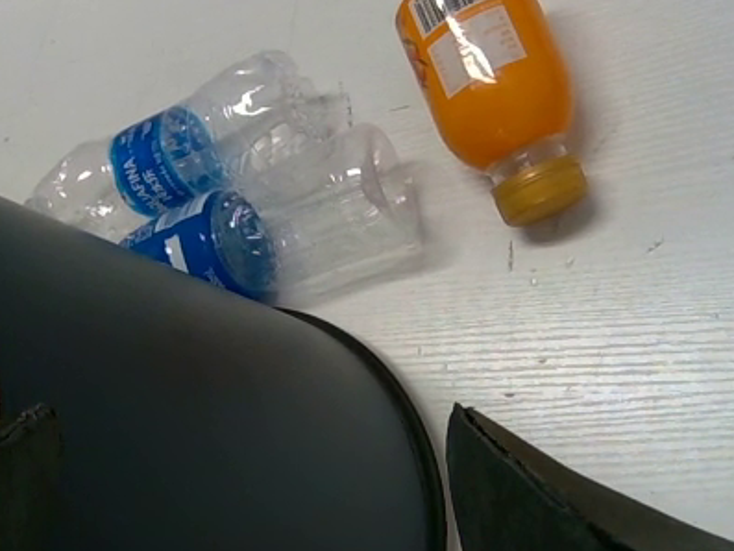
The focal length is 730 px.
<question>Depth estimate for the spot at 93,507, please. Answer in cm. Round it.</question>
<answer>15 cm.</answer>
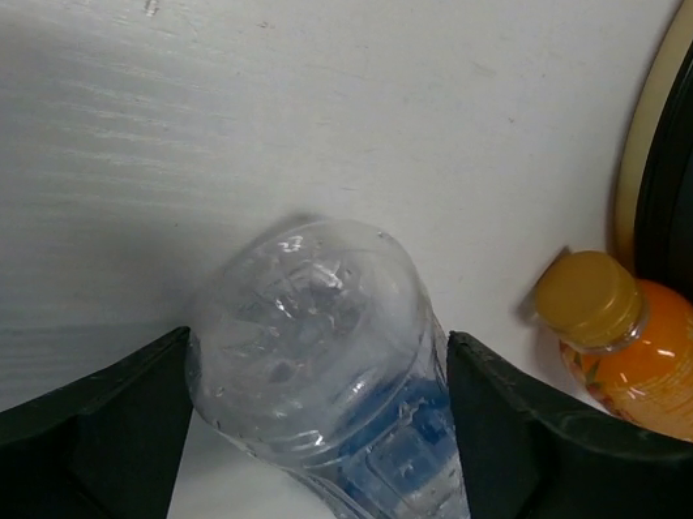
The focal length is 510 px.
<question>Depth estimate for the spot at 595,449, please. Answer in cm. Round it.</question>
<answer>6 cm.</answer>
